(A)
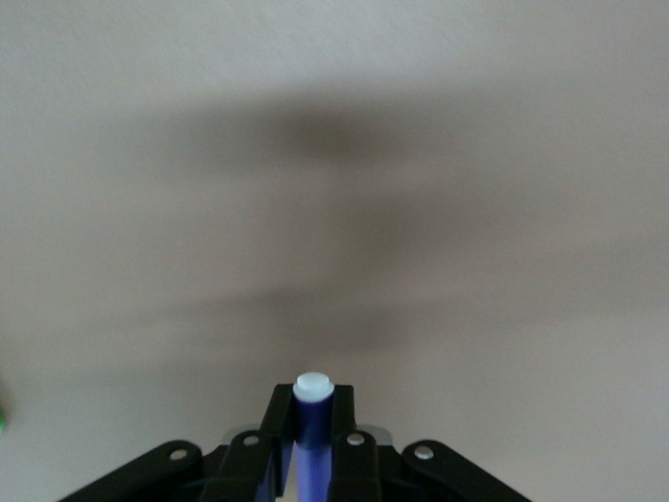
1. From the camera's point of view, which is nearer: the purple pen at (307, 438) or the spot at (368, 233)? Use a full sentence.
Out of the purple pen at (307, 438) and the spot at (368, 233), closest to the camera is the purple pen at (307, 438).
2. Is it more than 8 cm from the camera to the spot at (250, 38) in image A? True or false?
True
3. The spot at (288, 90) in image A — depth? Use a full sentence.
The camera sees the spot at (288, 90) in image A at a depth of 16.6 cm.
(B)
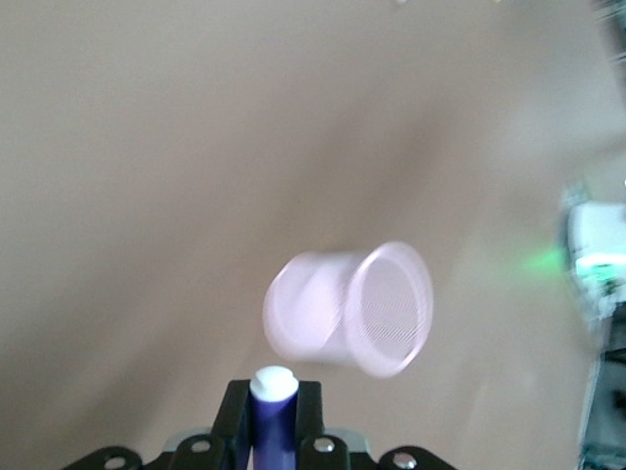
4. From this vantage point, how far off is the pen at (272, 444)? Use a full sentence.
The distance from the camera to the pen at (272, 444) comes out to 14.7 cm.
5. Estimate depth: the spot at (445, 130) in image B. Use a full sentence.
The depth at the spot at (445, 130) in image B is 61.8 cm.
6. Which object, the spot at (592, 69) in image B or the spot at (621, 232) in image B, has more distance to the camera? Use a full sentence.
Depth comparison of the spot at (592, 69) in image B and the spot at (621, 232) in image B: the farther is the spot at (592, 69) in image B.
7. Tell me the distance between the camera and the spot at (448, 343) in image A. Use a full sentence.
The estimated depth of the spot at (448, 343) in image A from the camera is 22.4 cm.
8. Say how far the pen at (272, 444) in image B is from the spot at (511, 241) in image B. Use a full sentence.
The distance separating the pen at (272, 444) in image B and the spot at (511, 241) in image B is roughly 65.2 cm.
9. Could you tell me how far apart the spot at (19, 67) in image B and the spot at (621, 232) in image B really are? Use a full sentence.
The straight-line distance between the spot at (19, 67) in image B and the spot at (621, 232) in image B is 90.0 cm.
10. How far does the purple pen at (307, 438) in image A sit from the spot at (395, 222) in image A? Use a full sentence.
Measured point to point, the spot at (395, 222) in image A and the purple pen at (307, 438) in image A are 10.2 cm apart.
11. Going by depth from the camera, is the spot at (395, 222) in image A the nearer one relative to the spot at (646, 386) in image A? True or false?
True
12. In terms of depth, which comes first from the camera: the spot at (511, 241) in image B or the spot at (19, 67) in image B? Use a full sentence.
Between the spot at (511, 241) in image B and the spot at (19, 67) in image B, the one closer to the camera is the spot at (19, 67) in image B.
